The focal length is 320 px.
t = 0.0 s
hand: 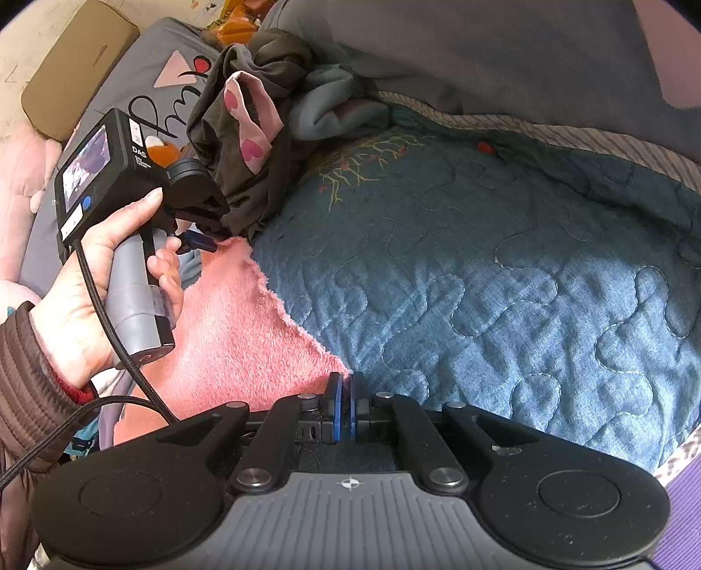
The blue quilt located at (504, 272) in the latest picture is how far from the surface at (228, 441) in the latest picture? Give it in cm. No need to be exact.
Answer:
13
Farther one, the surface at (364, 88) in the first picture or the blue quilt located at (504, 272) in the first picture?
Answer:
surface at (364, 88) in the first picture
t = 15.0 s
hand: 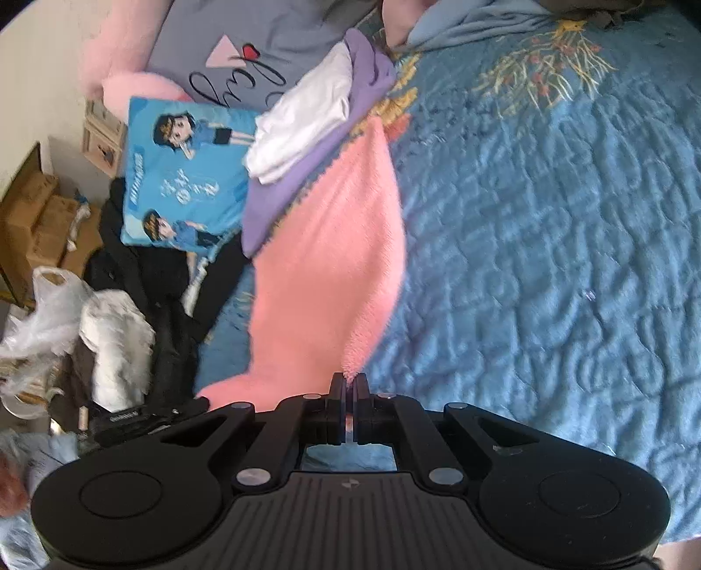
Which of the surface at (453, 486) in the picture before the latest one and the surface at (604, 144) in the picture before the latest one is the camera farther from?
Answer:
surface at (604, 144) in the picture before the latest one
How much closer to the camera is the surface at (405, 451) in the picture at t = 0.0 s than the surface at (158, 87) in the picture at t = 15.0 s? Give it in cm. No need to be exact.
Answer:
51
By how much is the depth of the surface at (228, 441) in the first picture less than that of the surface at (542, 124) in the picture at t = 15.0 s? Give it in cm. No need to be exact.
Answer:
10
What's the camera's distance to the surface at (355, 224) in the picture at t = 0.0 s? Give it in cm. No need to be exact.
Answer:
22
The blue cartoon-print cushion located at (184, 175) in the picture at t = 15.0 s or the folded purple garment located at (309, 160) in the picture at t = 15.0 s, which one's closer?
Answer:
folded purple garment
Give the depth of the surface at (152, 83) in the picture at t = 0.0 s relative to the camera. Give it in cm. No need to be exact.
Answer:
52
